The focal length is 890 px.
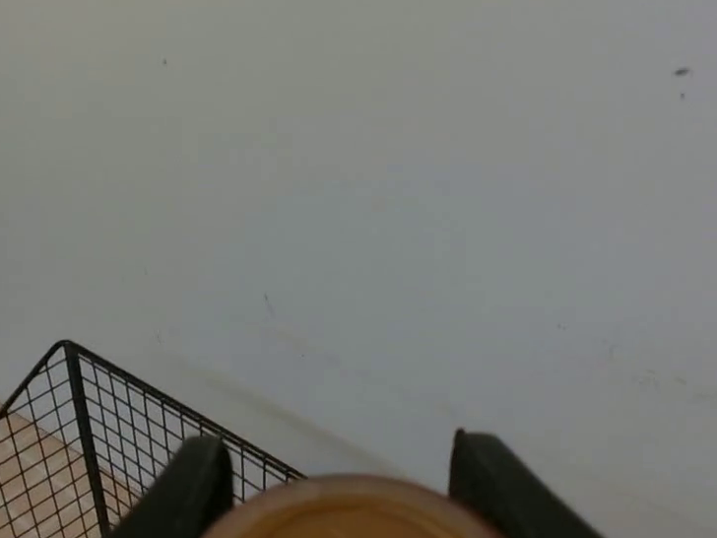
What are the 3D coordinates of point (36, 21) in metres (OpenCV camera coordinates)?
(-0.179, -0.138, 0.491)

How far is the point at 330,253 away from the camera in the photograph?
43.4 centimetres

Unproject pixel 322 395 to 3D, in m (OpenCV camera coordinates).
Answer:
(-0.020, 0.070, 0.490)

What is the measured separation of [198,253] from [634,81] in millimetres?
270

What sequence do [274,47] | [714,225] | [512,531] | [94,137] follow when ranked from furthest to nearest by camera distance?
[94,137]
[274,47]
[714,225]
[512,531]

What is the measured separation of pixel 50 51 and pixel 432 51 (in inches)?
9.97

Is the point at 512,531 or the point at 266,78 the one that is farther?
the point at 266,78

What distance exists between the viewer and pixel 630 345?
35.7cm

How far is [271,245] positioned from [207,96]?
82 mm

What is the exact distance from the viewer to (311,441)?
51.5 cm

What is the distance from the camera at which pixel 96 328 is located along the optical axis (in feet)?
1.994

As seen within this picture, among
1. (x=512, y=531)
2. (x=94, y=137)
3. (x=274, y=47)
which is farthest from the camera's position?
(x=94, y=137)

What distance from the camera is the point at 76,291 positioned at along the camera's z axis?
60.0 centimetres

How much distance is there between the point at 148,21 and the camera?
0.437m

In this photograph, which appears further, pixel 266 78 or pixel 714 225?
pixel 266 78

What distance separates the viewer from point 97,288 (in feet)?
1.906

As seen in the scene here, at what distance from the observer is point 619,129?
31.9 cm

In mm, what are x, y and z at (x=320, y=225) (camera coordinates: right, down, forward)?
(-18, -21, 430)

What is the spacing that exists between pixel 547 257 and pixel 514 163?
41 millimetres

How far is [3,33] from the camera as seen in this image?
0.516 meters

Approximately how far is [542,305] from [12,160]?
371 mm

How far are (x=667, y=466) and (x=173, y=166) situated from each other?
283 mm

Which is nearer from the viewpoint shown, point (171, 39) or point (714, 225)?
point (714, 225)
